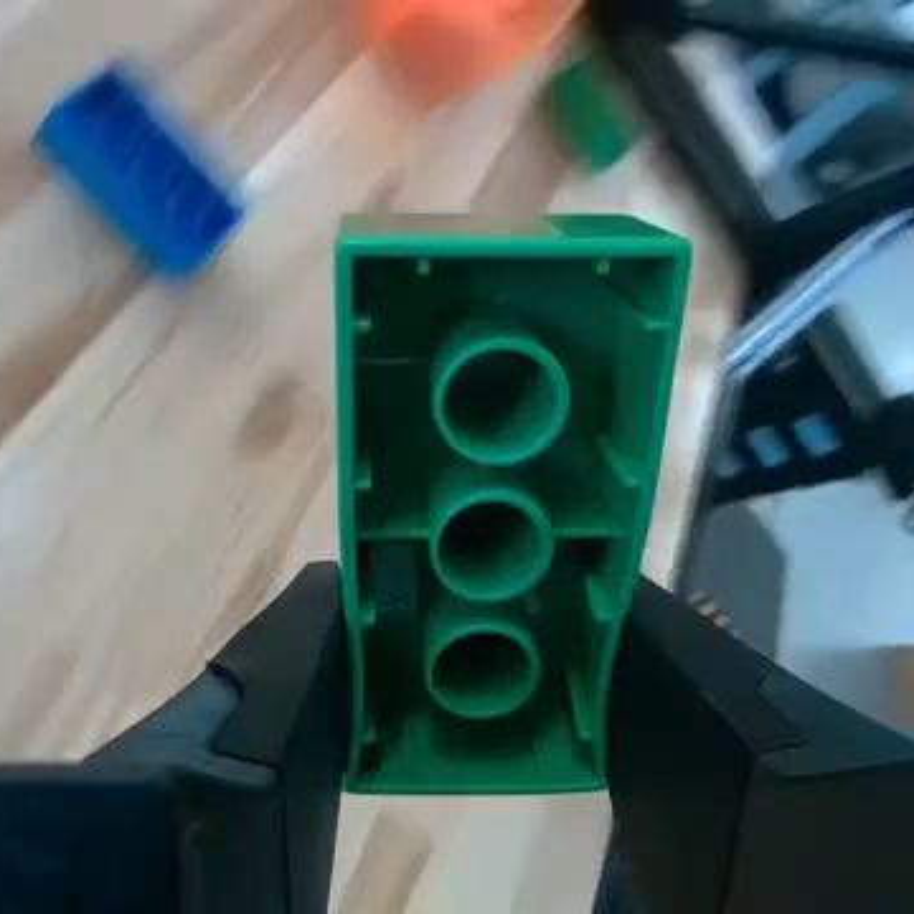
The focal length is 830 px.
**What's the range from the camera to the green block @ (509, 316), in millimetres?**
Roughly 85 mm from the viewpoint.

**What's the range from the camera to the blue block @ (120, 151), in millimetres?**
Roughly 266 mm from the viewpoint.

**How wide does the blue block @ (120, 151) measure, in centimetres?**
I'd say 3.7 cm.

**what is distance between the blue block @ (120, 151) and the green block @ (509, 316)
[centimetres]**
I get 22.5 cm.

